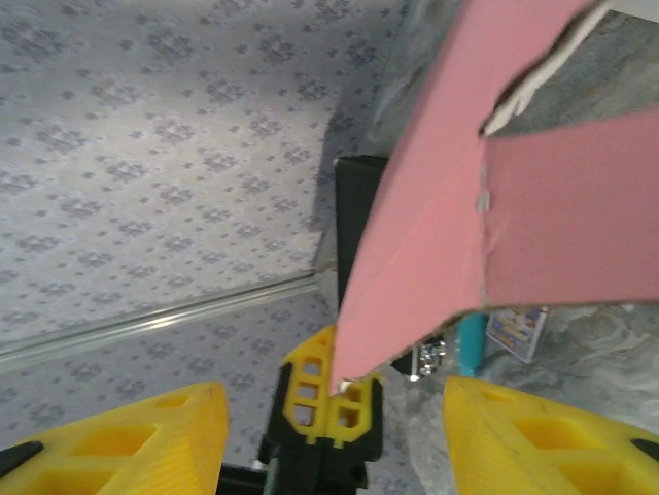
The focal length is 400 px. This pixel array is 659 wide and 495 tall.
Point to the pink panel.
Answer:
(535, 206)

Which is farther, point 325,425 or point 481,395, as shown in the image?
point 325,425

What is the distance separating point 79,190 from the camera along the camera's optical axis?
1.777ft

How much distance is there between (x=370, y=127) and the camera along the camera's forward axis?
0.65 metres

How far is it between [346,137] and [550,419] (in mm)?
654

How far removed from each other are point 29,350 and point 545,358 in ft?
2.73

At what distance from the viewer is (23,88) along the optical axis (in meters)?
0.42

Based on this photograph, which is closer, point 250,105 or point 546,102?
point 546,102

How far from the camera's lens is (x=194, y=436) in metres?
0.07

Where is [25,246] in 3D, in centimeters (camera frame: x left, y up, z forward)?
(43.9, 0.1, 57.2)

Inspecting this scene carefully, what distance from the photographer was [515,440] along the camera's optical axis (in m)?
0.06

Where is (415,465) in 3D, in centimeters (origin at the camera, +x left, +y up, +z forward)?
(-15.1, -38.9, 71.5)

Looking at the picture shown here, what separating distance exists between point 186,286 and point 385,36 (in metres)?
0.58

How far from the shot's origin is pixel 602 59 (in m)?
0.34

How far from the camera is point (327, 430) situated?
0.17 metres

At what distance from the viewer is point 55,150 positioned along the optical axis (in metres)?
0.49

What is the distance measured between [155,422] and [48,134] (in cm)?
52.3

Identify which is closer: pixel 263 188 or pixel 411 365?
pixel 411 365
